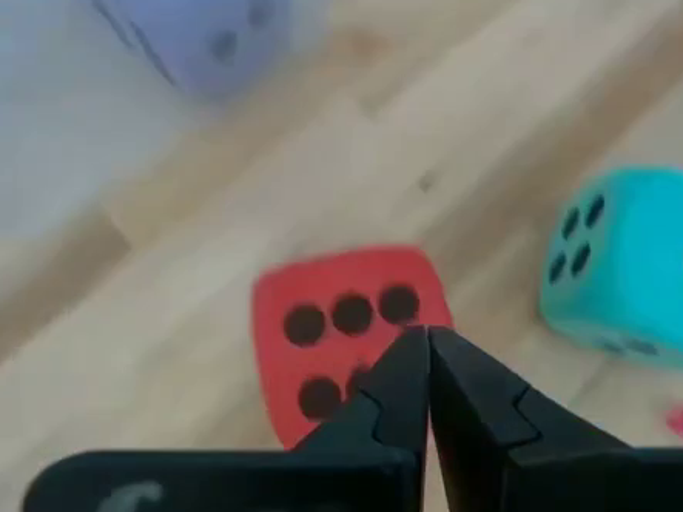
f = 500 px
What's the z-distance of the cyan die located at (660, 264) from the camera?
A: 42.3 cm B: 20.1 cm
B
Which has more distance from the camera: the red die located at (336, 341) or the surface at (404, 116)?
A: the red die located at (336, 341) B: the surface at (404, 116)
B
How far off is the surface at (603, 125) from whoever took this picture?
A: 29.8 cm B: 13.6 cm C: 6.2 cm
A
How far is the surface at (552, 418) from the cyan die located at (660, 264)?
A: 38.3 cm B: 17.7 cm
B
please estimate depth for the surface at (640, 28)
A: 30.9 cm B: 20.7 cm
A
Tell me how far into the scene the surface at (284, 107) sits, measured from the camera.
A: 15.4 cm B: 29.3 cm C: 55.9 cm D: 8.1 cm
B
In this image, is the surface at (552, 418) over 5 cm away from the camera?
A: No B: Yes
B
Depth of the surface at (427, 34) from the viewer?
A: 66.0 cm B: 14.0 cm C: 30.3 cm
C
